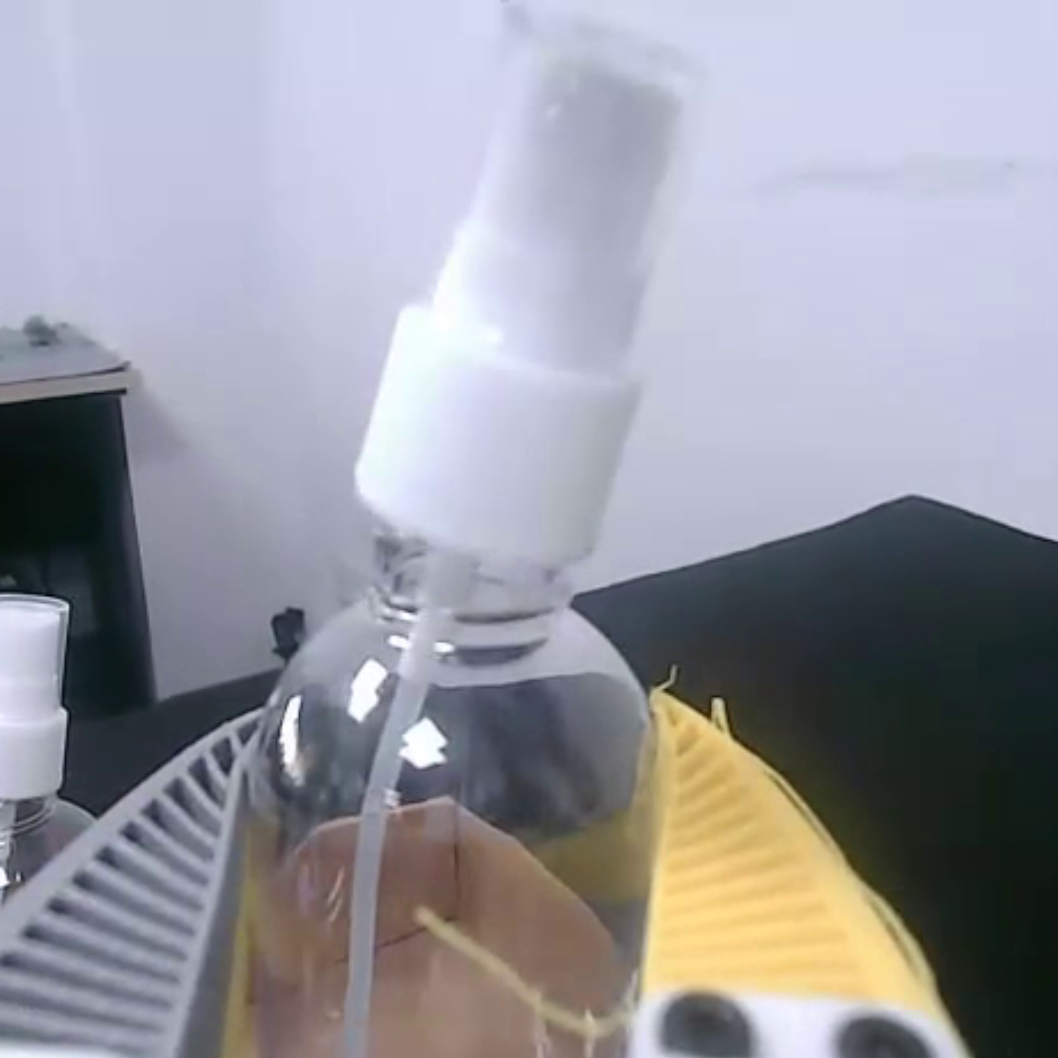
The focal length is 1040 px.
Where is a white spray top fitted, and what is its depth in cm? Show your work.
Pixel: (12, 721)
Opposite edges: (4, 797), (21, 596)
Apparent span = sqrt((21 - 4)^2 + (797 - 596)^2) = 202 px
Physical span ≈ 4.5 cm
Depth = focal length * physical span / apparent span = 1040 * 4.5 / 202 = 23.2 cm
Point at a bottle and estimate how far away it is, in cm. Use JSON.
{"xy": [8, 769], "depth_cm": 23.3}
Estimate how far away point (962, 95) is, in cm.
68.5
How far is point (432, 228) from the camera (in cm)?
127.1
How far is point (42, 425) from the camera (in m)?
1.70
